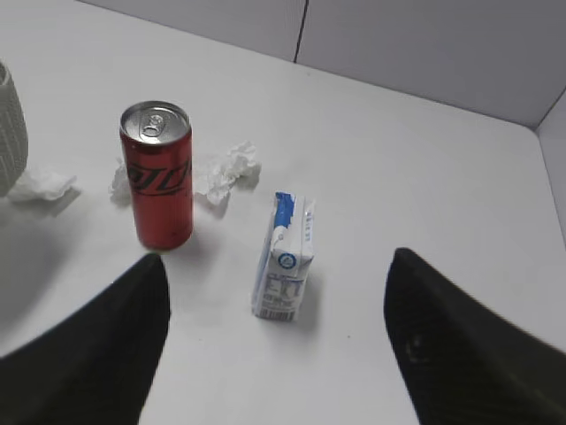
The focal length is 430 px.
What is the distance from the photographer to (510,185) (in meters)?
0.564

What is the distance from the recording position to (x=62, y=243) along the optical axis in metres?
0.412

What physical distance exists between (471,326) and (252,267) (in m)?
0.352

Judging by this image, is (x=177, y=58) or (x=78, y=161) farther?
(x=177, y=58)

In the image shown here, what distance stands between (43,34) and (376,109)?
49.7cm

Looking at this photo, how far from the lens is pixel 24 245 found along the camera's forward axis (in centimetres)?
40.5

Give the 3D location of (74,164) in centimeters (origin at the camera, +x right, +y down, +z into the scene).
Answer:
(-23.1, -3.5, 48.0)

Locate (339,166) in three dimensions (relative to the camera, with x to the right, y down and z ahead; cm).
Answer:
(6.7, -3.6, 54.0)

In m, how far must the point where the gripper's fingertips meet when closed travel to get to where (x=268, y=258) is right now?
0.209

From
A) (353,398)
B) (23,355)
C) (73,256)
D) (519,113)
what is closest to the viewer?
(23,355)

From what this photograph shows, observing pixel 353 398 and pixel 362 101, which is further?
pixel 362 101

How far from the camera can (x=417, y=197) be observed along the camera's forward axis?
20.68 inches

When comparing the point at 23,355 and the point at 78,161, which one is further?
the point at 78,161

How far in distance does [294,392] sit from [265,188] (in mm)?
224

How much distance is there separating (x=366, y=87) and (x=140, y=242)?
420 mm

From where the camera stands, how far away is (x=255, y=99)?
1.993 ft

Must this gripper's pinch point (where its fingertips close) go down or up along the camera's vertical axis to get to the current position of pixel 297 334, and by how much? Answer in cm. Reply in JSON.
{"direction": "down", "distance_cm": 9.7}

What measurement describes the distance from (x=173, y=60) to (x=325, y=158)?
279 mm

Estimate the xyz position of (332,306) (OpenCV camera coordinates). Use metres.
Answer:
(0.045, 0.104, 0.408)

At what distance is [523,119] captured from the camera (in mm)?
660

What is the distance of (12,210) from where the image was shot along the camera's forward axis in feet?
1.410

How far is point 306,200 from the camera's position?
36.2cm

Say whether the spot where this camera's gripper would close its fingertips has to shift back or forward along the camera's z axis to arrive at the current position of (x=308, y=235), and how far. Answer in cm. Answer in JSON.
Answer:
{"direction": "forward", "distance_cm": 21.8}

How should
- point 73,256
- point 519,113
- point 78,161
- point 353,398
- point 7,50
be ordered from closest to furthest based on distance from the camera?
point 353,398
point 73,256
point 78,161
point 7,50
point 519,113

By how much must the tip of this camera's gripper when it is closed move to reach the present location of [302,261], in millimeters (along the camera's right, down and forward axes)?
(14, 24, 203)

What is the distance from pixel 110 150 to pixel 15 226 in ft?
0.425

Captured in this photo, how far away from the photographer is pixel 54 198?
42.9 cm
